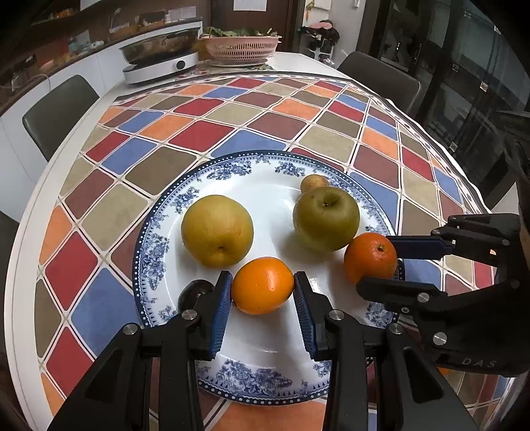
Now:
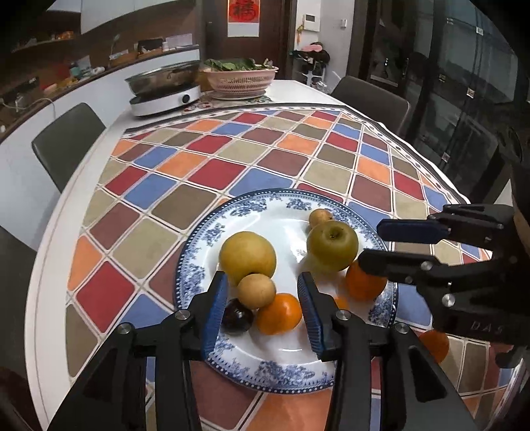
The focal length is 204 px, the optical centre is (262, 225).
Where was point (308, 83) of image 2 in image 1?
[315, 58]
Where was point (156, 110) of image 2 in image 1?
[149, 77]
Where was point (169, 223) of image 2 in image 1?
[141, 188]
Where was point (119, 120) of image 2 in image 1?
[112, 90]
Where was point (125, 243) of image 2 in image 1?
[95, 211]
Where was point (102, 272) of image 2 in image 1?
[70, 244]
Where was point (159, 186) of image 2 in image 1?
[138, 150]
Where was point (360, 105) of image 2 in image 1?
[368, 81]
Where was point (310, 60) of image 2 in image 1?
[319, 36]
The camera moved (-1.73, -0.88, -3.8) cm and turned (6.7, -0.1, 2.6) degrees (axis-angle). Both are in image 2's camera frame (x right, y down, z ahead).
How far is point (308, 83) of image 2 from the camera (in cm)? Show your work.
In image 1: (315, 58)
Lens distortion: too large to triangulate
Depth by eye ~ 163.0 cm
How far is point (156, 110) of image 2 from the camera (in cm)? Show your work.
In image 1: (149, 77)
Lens distortion: too large to triangulate
Depth by eye ~ 46.7 cm
